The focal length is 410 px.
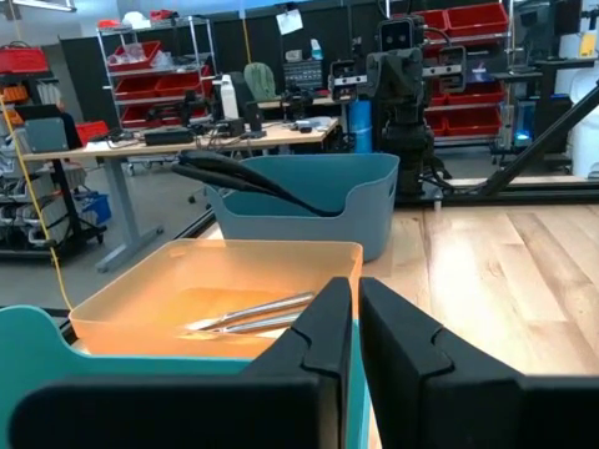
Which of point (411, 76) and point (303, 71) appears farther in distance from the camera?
point (303, 71)

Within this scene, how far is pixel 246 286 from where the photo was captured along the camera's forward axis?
511 mm

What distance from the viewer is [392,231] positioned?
0.670 meters

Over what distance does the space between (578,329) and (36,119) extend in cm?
300.5

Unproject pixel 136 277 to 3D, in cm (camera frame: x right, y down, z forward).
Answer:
(-18.9, 6.2, 47.7)

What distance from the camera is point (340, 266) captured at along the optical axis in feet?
1.560

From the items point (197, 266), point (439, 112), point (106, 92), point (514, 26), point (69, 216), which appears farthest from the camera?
point (106, 92)

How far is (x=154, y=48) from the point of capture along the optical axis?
4.863m

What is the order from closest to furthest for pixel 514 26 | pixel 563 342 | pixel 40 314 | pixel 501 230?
1. pixel 40 314
2. pixel 563 342
3. pixel 501 230
4. pixel 514 26

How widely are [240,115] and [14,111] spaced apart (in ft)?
4.585

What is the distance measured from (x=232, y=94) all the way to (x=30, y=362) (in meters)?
2.867

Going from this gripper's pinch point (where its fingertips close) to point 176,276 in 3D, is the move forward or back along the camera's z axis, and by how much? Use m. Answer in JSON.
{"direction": "forward", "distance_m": 0.413}

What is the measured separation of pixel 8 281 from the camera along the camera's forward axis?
2.853 meters

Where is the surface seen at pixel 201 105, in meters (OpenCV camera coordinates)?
(-0.795, -0.972, 3.337)

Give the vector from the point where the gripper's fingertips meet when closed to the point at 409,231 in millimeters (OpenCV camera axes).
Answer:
(168, -9, 553)

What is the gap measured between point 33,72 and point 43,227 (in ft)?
3.311

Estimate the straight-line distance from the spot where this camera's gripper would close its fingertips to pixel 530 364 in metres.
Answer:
0.325

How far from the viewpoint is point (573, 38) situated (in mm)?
3390

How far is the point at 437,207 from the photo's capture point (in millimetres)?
742

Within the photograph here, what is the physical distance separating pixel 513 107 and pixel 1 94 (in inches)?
171.44

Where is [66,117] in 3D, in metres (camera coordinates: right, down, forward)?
(-1.482, -0.681, 2.635)

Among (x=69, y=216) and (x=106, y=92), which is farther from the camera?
(x=106, y=92)

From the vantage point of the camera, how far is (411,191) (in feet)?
2.500

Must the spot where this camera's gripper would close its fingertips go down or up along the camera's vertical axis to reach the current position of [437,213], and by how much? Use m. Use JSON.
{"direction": "up", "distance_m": 0.039}

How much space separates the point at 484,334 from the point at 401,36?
16.32 inches

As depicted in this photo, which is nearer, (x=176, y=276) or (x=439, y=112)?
(x=176, y=276)

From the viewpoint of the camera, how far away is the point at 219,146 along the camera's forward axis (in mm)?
2329
